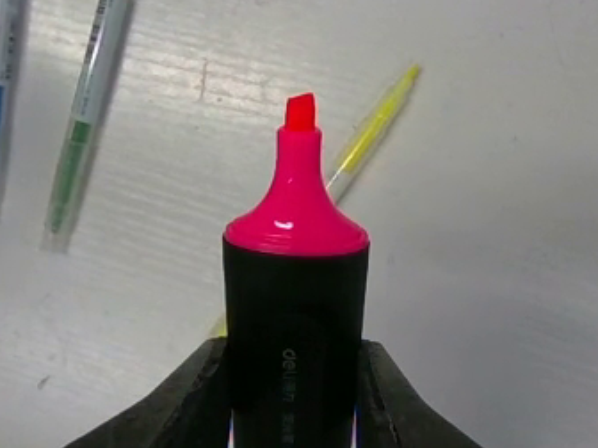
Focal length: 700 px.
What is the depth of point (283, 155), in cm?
12.5
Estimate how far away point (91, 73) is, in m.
0.26
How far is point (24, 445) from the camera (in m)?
0.29
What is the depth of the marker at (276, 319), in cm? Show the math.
Actual size ≈ 2.6 cm
Opposite edges: (228, 319), (362, 319)
Apparent size = 362 - 228 = 134 px
Distance = focal length · actual size / apparent size = 700 · 2.6 / 134 = 13.6 cm
